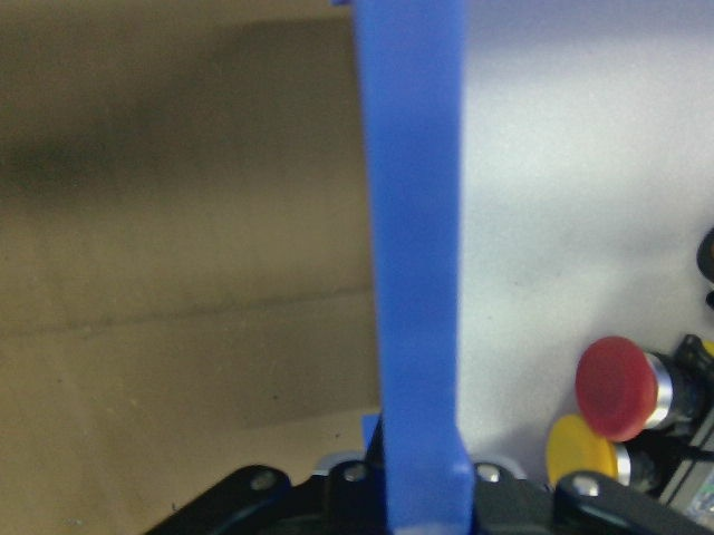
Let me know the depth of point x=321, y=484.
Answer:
111 millimeters.
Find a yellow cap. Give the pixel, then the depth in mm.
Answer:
x=580, y=451, 297 millimeters
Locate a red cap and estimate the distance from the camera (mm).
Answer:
x=616, y=386, 281 millimeters
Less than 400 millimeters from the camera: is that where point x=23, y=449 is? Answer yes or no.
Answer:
Yes.
